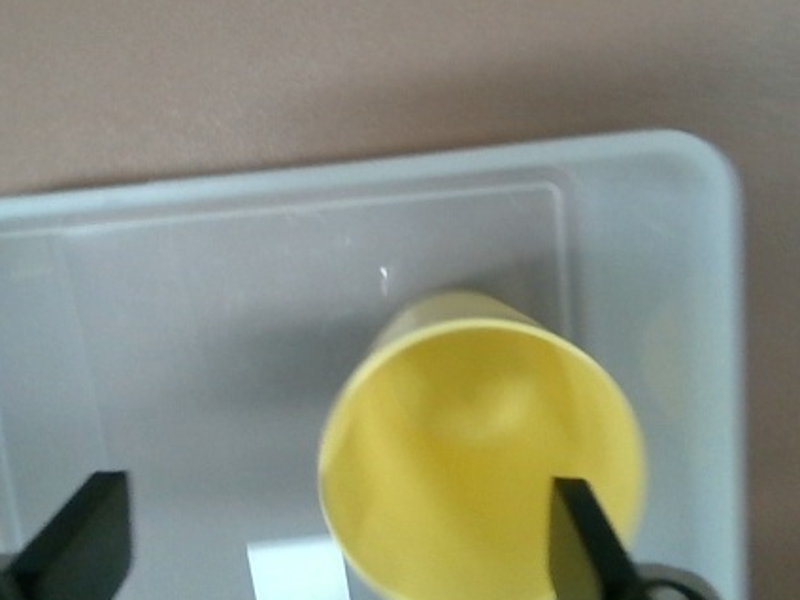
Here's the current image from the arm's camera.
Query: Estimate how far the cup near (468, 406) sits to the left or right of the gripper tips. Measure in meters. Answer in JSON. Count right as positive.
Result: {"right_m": 0.038}
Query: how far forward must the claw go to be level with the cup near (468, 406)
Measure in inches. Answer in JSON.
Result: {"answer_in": 3.6}
